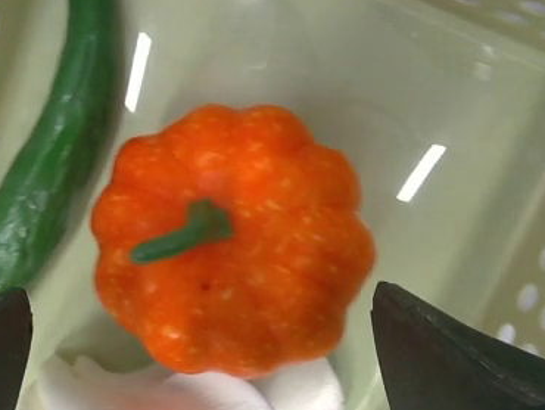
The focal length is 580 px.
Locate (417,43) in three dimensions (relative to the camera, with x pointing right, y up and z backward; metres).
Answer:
(0.048, 0.053, -0.197)

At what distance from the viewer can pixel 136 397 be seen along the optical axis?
0.576 ft

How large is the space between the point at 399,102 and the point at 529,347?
0.09 metres

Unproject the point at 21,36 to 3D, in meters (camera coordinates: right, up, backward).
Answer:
(-0.087, 0.059, -0.195)

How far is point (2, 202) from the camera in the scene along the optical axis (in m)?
0.18

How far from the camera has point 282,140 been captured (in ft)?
0.51

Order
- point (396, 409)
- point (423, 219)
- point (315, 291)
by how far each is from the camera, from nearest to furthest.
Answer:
point (396, 409) → point (315, 291) → point (423, 219)

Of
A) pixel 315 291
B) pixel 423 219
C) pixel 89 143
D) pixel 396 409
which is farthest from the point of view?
pixel 423 219

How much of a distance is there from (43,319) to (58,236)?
46 mm

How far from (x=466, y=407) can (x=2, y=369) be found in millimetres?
94

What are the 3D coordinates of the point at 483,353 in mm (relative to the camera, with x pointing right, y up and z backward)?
(34, -24, -97)

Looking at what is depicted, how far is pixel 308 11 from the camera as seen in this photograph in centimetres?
19.5

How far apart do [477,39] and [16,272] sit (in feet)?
0.56

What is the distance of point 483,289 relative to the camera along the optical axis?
0.21 m

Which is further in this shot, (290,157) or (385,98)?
(385,98)

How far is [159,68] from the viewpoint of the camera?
0.20 metres

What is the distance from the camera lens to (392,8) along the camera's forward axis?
0.20m

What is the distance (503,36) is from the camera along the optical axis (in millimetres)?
195

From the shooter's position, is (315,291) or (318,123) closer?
(315,291)

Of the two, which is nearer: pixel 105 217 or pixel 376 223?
pixel 105 217

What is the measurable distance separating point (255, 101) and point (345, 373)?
0.349 ft

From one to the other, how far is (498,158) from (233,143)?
10.1cm

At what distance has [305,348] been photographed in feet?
0.50
